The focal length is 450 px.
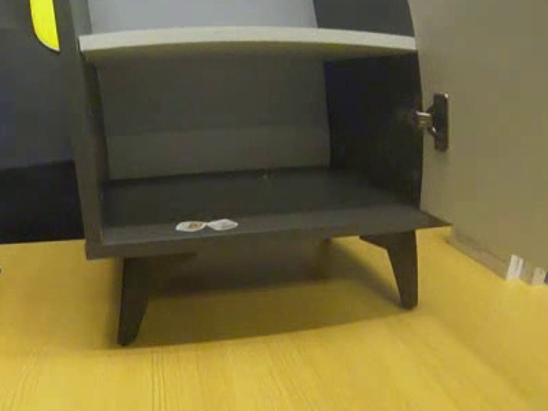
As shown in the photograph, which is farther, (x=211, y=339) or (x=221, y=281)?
(x=221, y=281)

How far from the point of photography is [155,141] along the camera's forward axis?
61.1 centimetres

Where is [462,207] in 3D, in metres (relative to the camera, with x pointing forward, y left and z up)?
(0.402, -0.183, 0.003)

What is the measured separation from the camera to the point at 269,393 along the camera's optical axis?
344 mm

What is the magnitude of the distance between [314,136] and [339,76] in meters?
0.115

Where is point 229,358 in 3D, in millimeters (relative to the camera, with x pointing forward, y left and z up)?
(392, 34, -159)

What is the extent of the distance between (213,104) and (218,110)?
1.2 cm

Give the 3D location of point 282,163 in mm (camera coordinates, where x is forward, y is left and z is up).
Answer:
(677, -16, 71)

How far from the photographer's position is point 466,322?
478mm

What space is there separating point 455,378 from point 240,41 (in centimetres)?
39.3

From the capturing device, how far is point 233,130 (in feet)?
2.108

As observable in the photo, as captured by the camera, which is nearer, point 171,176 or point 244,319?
point 244,319

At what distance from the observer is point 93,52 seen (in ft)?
1.128

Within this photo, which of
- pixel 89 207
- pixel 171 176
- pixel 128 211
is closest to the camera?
pixel 89 207

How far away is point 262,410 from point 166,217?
0.237m

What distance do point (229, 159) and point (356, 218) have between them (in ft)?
0.864

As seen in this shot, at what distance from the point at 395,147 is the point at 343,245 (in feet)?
0.776

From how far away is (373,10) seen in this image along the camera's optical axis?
0.518m

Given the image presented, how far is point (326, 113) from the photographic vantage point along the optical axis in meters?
0.681

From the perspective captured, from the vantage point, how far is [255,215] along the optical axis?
0.456m

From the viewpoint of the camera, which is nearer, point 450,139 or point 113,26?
point 450,139

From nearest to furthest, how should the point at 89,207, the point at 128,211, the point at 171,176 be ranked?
the point at 89,207 < the point at 128,211 < the point at 171,176

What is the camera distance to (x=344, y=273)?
23.46 inches
